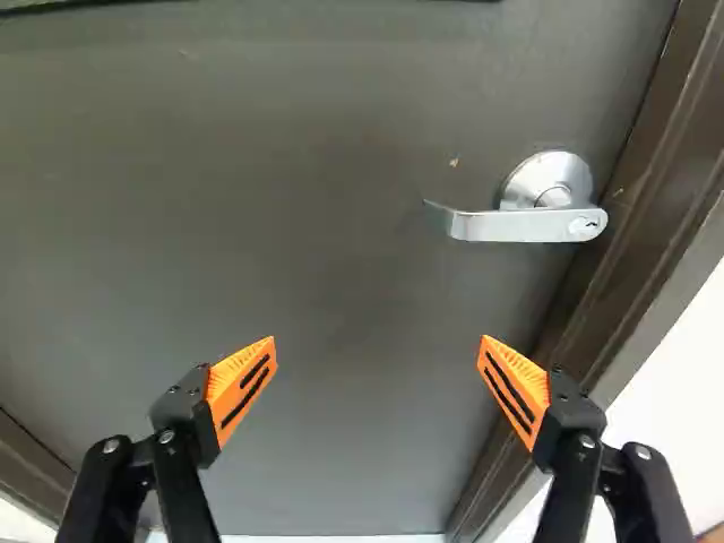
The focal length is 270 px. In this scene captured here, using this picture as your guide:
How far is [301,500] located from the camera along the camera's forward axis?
2.199 feet

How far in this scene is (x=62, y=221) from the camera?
279 millimetres

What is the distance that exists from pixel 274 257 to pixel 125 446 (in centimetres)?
22.4

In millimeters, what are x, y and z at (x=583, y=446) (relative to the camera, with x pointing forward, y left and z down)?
(101, -81, 63)

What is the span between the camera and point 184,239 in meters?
0.294

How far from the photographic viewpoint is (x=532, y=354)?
0.393 m

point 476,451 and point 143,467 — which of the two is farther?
point 476,451

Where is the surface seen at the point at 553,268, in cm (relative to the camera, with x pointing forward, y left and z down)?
(32.2, -21.9, -1.6)

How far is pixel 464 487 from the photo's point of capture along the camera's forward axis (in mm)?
656

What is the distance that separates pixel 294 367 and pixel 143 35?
0.384 meters

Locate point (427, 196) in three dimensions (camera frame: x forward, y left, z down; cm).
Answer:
(27.3, -5.6, -8.7)

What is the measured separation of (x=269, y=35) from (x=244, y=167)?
10.5cm

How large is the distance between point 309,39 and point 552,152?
0.230 meters

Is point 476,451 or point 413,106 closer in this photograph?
point 413,106

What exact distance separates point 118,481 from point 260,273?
0.244m

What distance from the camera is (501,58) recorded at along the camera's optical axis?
214 millimetres

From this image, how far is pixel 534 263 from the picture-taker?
1.039 feet

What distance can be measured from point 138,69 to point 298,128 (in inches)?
5.21

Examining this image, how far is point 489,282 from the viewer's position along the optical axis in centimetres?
33.0

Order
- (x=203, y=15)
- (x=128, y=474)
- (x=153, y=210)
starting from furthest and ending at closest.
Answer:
(x=153, y=210), (x=203, y=15), (x=128, y=474)

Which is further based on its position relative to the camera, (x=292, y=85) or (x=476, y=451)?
(x=476, y=451)

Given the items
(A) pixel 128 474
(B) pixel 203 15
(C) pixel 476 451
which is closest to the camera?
(A) pixel 128 474

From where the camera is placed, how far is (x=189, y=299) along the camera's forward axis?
338 millimetres
